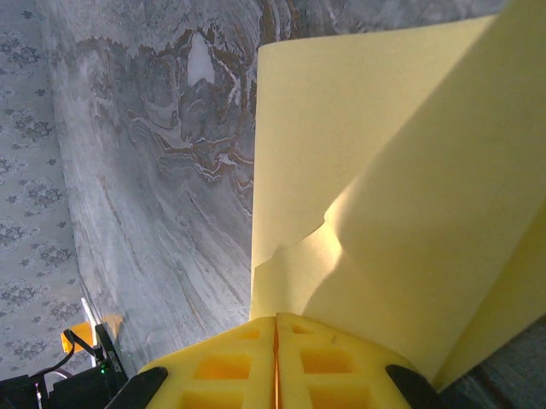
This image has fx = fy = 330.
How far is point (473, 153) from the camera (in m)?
0.05
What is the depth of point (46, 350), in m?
0.64
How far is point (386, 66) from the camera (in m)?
0.06
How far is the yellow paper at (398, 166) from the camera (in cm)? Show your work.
Physical size ~ 6.1 cm
Edges: (398, 31), (398, 352)
Size in pixels = 352 - 31 = 321 px
Depth = focal length * physical size / size in pixels = 330 * 6.1 / 321 = 6.3 cm
